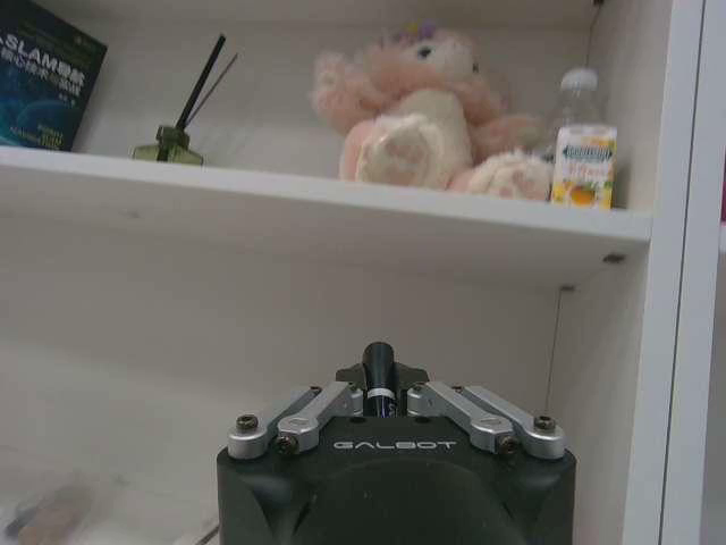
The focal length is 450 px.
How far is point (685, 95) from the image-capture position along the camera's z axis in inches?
10.89

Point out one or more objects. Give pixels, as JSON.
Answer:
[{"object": "marker", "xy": [377, 368]}]

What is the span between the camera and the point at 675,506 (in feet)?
0.781

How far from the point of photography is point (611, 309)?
0.315 meters

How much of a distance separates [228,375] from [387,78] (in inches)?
15.38

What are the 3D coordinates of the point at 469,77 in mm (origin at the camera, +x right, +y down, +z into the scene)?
(114, -200, 443)

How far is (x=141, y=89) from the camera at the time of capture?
65.7cm

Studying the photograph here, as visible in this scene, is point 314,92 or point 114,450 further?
point 114,450

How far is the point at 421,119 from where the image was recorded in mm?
311

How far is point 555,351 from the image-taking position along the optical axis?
46.8 cm

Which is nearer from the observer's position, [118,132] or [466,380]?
[466,380]

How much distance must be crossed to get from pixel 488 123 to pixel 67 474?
2.105 ft

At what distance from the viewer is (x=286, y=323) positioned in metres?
0.545

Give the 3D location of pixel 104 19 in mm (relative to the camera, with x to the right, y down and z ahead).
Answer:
(-396, -405, 694)

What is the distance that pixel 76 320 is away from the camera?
24.12 inches

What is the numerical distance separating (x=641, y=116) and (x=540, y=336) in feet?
0.807

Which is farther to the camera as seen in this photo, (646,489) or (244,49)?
(244,49)

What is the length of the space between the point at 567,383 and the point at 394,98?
32.5 cm
